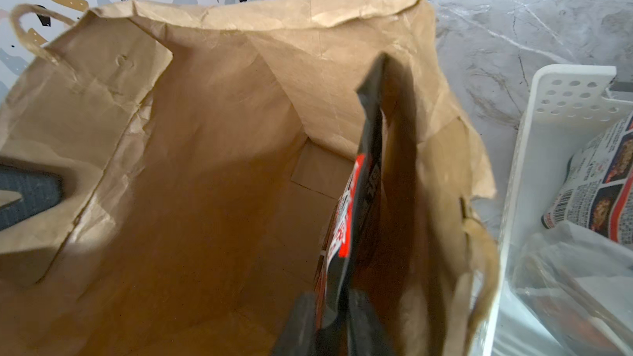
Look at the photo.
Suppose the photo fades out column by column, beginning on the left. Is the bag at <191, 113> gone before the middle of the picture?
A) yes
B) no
A) yes
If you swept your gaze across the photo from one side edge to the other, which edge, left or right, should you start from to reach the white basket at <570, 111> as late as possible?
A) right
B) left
B) left
